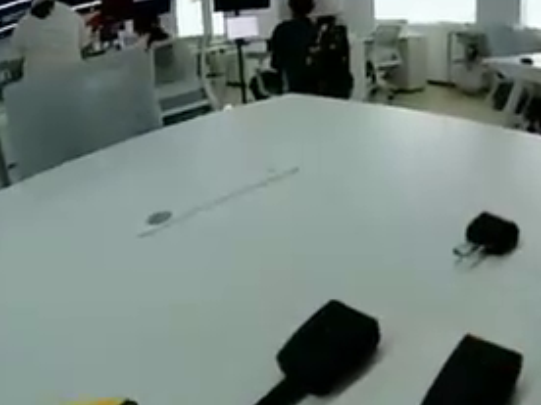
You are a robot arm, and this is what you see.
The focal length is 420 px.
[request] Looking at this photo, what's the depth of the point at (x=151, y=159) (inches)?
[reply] Approximately 35.3 in.
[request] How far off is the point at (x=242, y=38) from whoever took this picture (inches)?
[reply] 167.3 in, roughly.
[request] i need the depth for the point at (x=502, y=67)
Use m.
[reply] It's roughly 1.957 m from the lens.
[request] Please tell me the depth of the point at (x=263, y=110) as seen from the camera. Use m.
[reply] Estimated at 1.193 m.
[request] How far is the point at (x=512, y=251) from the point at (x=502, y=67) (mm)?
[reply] roughly 2029 mm
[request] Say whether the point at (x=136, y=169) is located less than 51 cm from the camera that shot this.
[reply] Nope.
